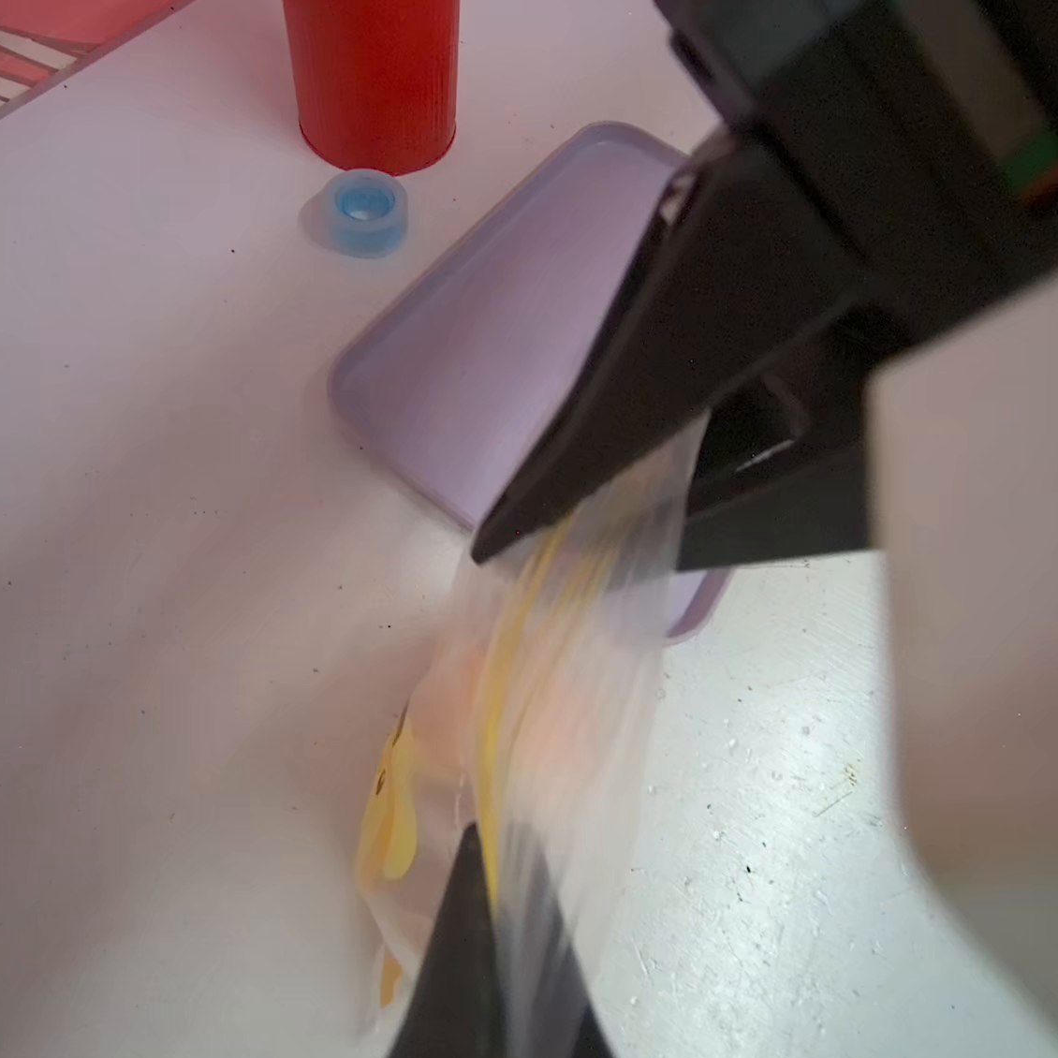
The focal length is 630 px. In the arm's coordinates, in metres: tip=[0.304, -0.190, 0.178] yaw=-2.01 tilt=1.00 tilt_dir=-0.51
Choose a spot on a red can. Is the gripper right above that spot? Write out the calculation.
Red can: pixel (368, 7)
Going straight down, the gripper lands at: (444, 882)
Gap right in the image ≈ -0.060 m
Gap up in the image ≈ 0.392 m
Image right, in the arm's axes = (cos(yaw), sin(yaw)) = (cos(-2.01), sin(-2.01)) = (-0.425, -0.905)
Image up, in the arm's axes = (-sin(yaw), cos(yaw)) = (0.905, -0.425)
Move = gap right * image right + gap up * image up = -0.060 * (-0.425, -0.905) + 0.392 * (0.905, -0.425) = (0.380, -0.112) m
Target = tip + move = (0.304, -0.190) + (0.380, -0.112) = (0.684, -0.302) m
Distance to move = sqrt(0.380^2 + (-0.112)^2) = 0.396 m
Lined up (within 0.02 m)? 0.396 >= 0.02, so no
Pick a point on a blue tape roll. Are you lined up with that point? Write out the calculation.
Blue tape roll: pixel (361, 198)
Going straight down, the gripper lands at: (444, 882)
Gap right in the image ≈ -0.064 m
Gap up in the image ≈ 0.343 m
Image right, in the arm's axes = (cos(yaw), sin(yaw)) = (cos(-2.01), sin(-2.01)) = (-0.425, -0.905)
Image up, in the arm's axes = (-sin(yaw), cos(yaw)) = (0.905, -0.425)
Move = gap right * image right + gap up * image up = -0.064 * (-0.425, -0.905) + 0.343 * (0.905, -0.425) = (0.338, -0.088) m
Target = tip + move = (0.304, -0.190) + (0.338, -0.088) = (0.642, -0.278) m
Distance to move = sqrt(0.338^2 + (-0.088)^2) = 0.349 m
Lined up (within 0.02 m)? 0.349 >= 0.02, so no
